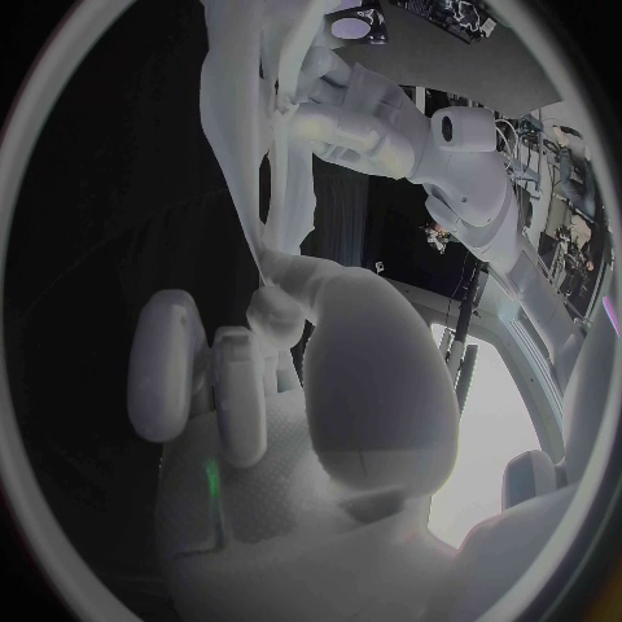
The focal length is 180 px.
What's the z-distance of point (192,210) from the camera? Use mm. Approximately 416 mm
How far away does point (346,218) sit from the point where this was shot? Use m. Approximately 1.694 m
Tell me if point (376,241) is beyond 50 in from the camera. Yes
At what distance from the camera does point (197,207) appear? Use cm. Approximately 42.8 cm
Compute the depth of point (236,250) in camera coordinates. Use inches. Approximately 23.5 in
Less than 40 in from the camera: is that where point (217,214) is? Yes
